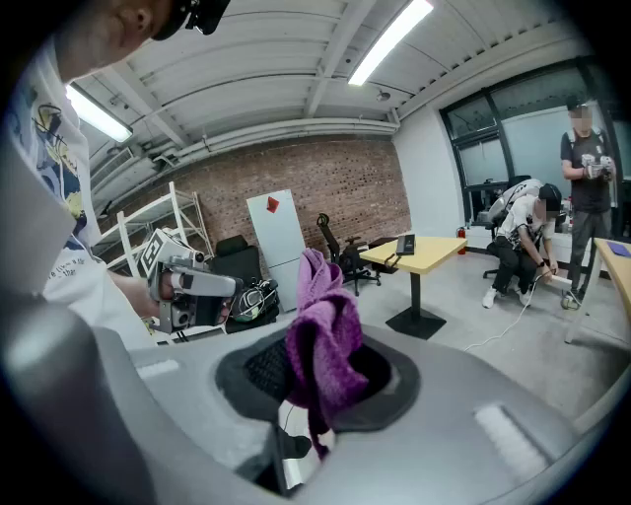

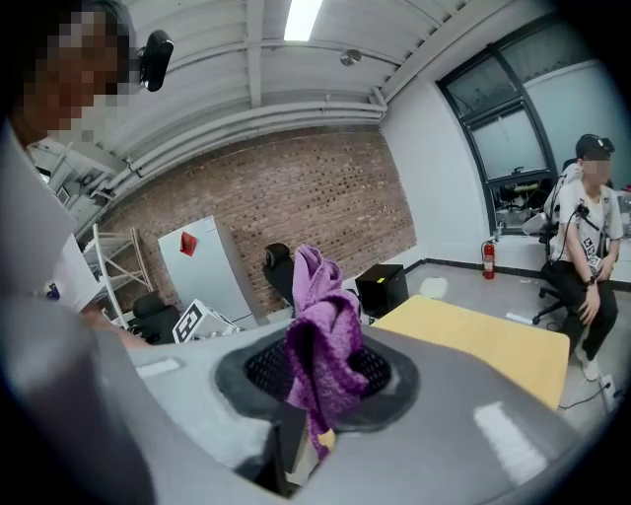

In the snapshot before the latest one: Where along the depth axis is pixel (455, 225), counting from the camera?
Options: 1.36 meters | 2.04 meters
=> 2.04 meters
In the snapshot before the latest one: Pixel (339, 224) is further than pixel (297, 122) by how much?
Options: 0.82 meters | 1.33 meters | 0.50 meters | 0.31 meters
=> 0.82 meters
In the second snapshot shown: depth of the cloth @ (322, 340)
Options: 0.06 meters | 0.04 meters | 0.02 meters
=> 0.06 meters
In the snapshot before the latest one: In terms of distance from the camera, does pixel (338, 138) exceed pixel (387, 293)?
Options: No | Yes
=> Yes
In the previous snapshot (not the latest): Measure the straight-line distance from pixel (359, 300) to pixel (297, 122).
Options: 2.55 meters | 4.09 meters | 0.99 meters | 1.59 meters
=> 2.55 meters
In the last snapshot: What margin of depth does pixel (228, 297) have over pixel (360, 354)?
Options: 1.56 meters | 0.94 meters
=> 0.94 meters
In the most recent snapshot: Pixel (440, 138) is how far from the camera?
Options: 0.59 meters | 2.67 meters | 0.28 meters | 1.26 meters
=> 1.26 meters
